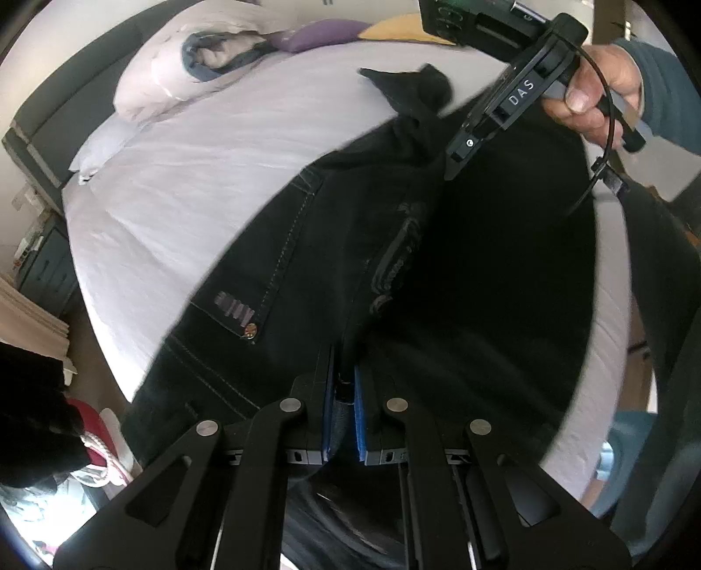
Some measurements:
From the camera, how far is the bed located at column 184, row 176? Reply in plain English.

Measured from the camera, the bed located at column 184, row 176 is 450 mm away.

Please tell me the depth of point column 478, row 359 as seen from the camera. Reply in plain English.

The z-distance from the camera to point column 478, row 359 is 207 mm.

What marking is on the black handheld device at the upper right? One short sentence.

It has the white letters "DAS" printed on it.

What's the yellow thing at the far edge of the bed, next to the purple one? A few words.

A yellow pillow or cushion

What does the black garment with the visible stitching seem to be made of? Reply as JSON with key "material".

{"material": "denim"}

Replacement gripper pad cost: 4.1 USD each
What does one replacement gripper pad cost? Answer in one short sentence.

One replacement gripper pad costs 4.1 USD.

